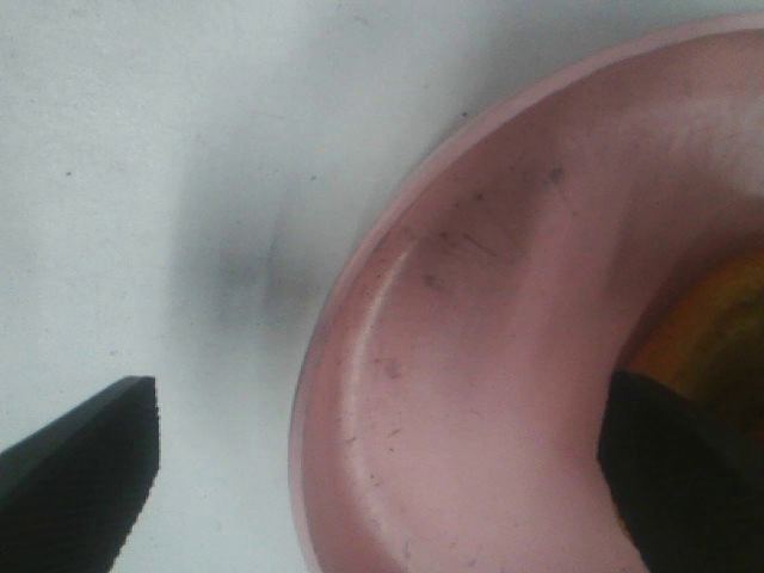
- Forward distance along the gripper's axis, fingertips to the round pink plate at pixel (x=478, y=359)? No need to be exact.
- 3 cm.
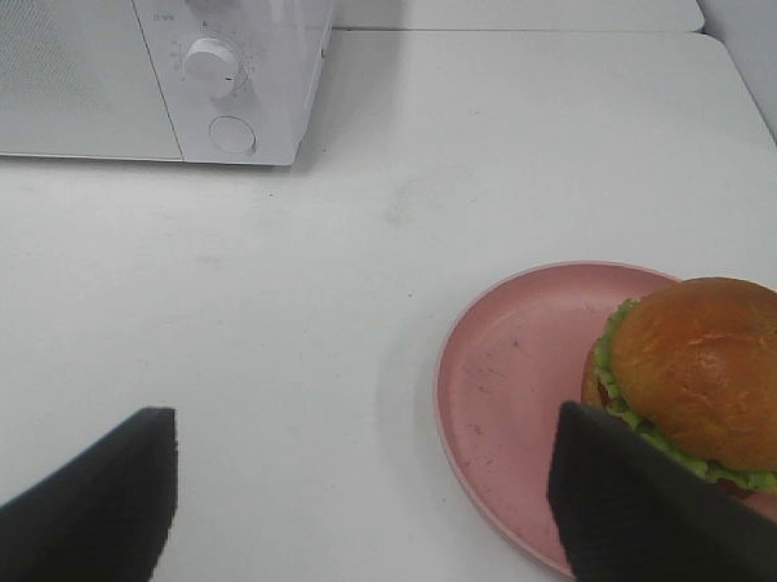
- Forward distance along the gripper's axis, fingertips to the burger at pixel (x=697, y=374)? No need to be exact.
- 16 cm.
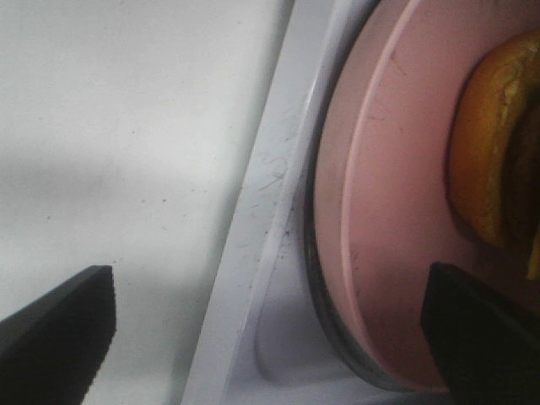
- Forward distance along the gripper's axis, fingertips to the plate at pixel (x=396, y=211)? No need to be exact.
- 8 cm.
